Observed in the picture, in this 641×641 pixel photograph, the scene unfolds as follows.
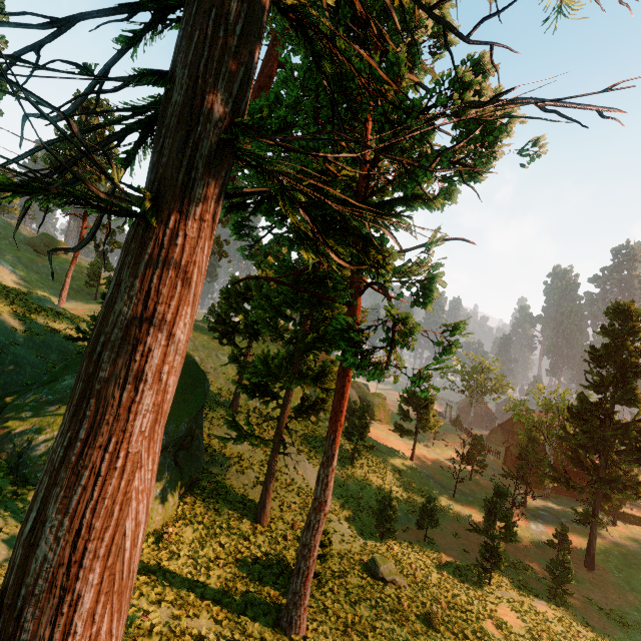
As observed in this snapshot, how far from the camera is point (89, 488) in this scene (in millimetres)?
4422

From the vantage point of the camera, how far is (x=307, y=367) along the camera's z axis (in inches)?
635

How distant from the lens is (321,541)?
584 inches

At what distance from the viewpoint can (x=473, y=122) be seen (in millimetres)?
8656

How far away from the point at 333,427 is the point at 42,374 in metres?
17.7

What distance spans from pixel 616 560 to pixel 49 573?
45.9 metres

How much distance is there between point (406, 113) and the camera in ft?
27.2

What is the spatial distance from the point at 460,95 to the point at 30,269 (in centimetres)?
6378

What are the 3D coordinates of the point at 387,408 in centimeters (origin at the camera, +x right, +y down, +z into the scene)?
(1194, 1571, 5744)

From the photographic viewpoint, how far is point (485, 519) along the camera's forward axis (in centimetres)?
2762

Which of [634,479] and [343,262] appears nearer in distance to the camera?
[343,262]

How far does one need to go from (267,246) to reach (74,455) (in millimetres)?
12080

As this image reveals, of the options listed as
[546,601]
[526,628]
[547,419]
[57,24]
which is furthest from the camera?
[547,419]

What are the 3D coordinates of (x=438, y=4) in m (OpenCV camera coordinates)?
(2.04, -5.48, 5.55)

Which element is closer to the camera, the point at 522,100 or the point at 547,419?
the point at 522,100

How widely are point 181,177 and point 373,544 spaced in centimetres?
2571

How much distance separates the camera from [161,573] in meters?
12.3

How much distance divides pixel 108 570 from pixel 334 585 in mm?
15218

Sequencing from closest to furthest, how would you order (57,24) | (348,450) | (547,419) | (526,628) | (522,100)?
(522,100) → (57,24) → (526,628) → (348,450) → (547,419)

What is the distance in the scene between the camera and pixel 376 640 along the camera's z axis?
1309 cm

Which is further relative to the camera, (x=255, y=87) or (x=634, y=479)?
(x=634, y=479)

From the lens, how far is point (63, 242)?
5897 centimetres

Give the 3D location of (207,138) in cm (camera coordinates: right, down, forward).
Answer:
(-178, -288, 507)
